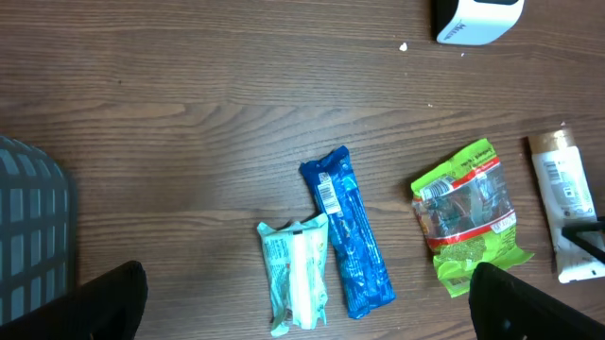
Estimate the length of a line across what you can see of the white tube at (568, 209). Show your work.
Physical size ≈ 20.0 cm
Edge pixels: (552, 132), (584, 278)
Size in pixels = √((584 − 552)² + (278 − 132)²) = 149 px
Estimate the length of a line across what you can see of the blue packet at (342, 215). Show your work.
Physical size ≈ 18.7 cm
Edge pixels: (323, 158), (374, 308)
Size in pixels = √((374 − 323)² + (308 − 158)²) = 158 px
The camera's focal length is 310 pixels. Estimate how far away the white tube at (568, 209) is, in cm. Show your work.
Distance = focal length × physical size ÷ size in pixels = 310 × 20.0 ÷ 149 = 41.6 cm
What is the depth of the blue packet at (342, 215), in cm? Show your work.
Distance = focal length × physical size ÷ size in pixels = 310 × 18.7 ÷ 158 = 36.7 cm
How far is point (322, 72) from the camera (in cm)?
38.5
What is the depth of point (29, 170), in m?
0.233
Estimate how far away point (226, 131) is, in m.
0.360
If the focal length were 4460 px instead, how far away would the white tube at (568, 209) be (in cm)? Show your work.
Distance = focal length × physical size ÷ size in pixels = 4460 × 20.0 ÷ 149 = 598.7 cm
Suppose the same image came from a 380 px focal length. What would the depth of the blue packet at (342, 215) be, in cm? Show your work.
Distance = focal length × physical size ÷ size in pixels = 380 × 18.7 ÷ 158 = 45.0 cm
